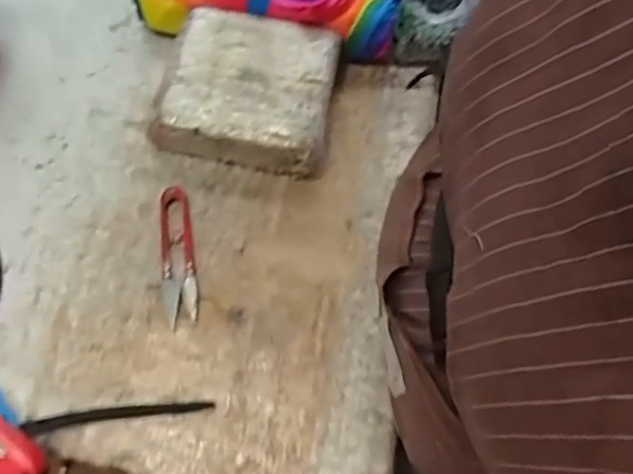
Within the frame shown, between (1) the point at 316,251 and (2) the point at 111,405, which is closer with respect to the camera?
(2) the point at 111,405

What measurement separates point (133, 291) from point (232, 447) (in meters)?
0.146

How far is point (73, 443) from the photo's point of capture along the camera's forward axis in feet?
1.413

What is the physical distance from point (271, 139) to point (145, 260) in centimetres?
14.2

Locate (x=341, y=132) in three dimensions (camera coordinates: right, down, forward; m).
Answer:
(0.021, -0.091, 0.540)

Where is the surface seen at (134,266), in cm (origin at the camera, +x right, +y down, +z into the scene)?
(-14.8, 2.4, 48.7)

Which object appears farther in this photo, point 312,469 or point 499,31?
point 312,469

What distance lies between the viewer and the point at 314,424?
45.1cm

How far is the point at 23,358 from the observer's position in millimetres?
453

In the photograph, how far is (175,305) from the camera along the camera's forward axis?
47.6 cm

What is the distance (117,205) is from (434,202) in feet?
0.883

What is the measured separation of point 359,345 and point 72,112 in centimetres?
32.9

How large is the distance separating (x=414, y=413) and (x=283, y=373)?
4.59 inches

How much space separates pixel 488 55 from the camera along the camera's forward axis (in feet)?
1.100

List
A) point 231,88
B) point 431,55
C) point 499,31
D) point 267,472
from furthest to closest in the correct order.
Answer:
point 431,55, point 231,88, point 267,472, point 499,31

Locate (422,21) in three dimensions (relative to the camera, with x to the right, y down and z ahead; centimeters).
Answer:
(9.1, -18.7, 54.1)

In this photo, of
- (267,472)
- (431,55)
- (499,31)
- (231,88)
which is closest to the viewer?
(499,31)

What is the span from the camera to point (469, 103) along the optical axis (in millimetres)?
343

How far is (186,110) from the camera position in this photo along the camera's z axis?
0.494 metres

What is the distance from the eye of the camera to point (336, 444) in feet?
1.452

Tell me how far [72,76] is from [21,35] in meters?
0.076

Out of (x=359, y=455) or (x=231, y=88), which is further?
(x=231, y=88)

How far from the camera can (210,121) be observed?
1.610ft
